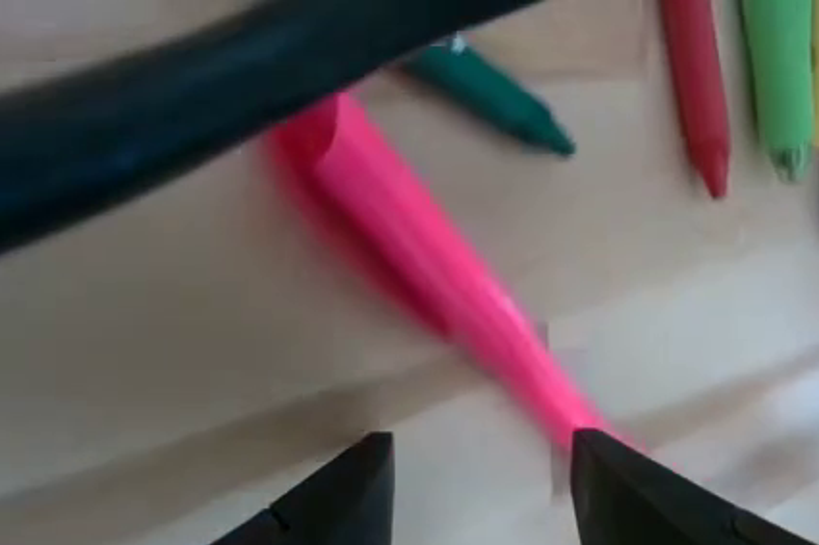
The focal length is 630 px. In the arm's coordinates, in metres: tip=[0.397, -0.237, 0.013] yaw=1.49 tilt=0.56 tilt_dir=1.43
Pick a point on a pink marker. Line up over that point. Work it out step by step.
Pink marker: pixel (422, 266)
Spot straight below the gripper: (440, 426)
Offset right in the image ~ -0.008 m
Offset up in the image ~ 0.033 m
Image right, in the arm's axes = (cos(yaw), sin(yaw)) = (cos(1.49), sin(1.49)) = (0.081, 0.997)
Image up, in the arm's axes = (-sin(yaw), cos(yaw)) = (-0.997, 0.081)
Move = offset right * image right + offset up * image up = -0.008 * (0.081, 0.997) + 0.033 * (-0.997, 0.081) = (-0.034, -0.005) m
Target = tip + move = (0.397, -0.237) + (-0.034, -0.005) = (0.363, -0.242) m
Distance to move = sqrt((-0.034)**2 + (-0.005)**2) = 0.034 m
Already lined up (within 0.02 m)? 0.034 >= 0.02, so no
